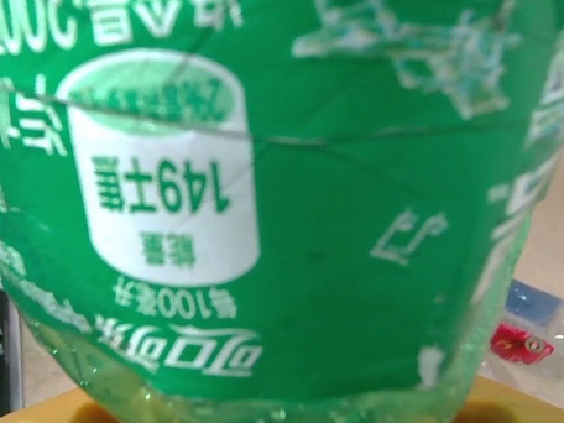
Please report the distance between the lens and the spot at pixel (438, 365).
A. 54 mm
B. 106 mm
A
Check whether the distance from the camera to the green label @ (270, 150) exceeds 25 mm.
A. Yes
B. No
A
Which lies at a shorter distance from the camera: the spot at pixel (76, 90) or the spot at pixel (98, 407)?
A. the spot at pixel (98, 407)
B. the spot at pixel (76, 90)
B
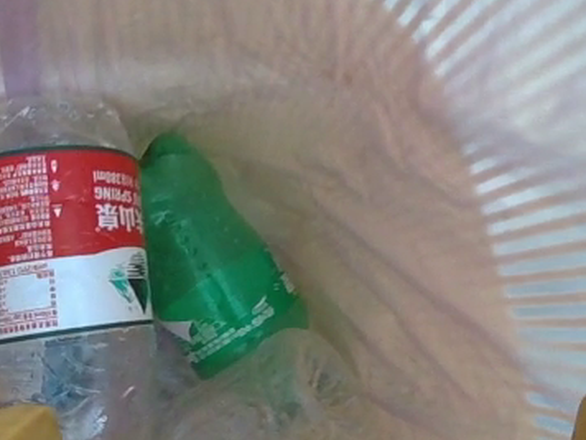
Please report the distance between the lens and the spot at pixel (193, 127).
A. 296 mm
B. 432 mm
A
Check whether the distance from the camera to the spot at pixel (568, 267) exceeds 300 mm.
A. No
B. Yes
A
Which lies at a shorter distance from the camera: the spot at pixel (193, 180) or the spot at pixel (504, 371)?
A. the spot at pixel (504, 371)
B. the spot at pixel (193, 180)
A
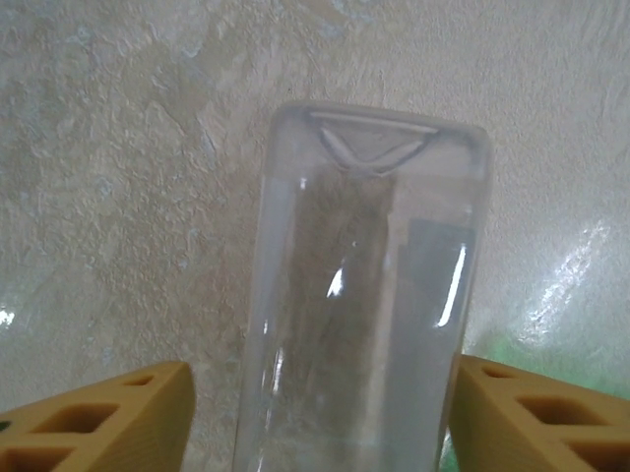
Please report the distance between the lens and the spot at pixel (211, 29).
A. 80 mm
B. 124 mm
B
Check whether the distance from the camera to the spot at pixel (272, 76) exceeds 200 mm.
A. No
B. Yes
A
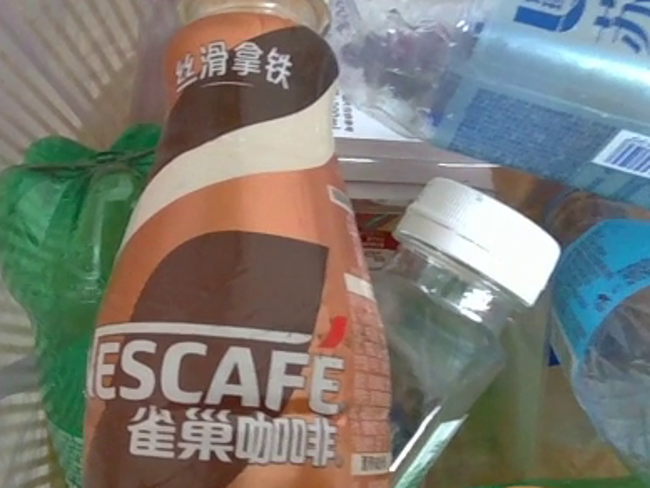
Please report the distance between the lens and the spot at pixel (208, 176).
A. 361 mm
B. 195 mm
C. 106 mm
C
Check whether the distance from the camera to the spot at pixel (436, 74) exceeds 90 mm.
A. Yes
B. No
A
